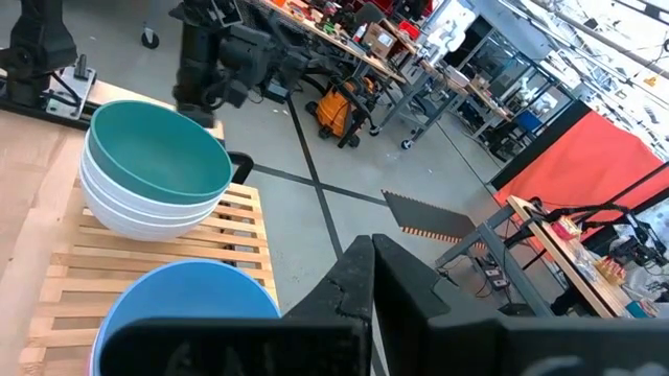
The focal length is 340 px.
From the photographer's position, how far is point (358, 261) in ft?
0.271

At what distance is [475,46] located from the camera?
209.35 inches

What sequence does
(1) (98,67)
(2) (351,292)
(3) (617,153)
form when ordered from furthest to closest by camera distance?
(3) (617,153)
(1) (98,67)
(2) (351,292)

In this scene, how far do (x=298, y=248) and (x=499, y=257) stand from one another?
147.7 cm

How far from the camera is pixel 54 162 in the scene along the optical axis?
590 mm

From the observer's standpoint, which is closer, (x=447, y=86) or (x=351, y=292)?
(x=351, y=292)

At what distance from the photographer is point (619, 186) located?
11.571 feet

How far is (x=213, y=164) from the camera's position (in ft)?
1.409

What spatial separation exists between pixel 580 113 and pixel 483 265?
9.061 ft

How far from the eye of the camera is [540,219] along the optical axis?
234.5cm

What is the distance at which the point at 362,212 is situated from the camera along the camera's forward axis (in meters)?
2.682

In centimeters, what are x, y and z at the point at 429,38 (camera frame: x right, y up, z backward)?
(91.8, 150.8, -333.3)

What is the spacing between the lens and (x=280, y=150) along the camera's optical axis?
261.9 cm

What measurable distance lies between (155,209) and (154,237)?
4.8 cm

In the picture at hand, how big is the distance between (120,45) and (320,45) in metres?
1.890

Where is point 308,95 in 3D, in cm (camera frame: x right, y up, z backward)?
(-30.0, 103.3, -368.4)

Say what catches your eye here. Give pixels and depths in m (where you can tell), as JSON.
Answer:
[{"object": "blue bowl", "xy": [188, 312]}, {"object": "teal bowl", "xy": [157, 146], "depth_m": 0.422}]

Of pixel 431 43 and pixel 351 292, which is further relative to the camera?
pixel 431 43
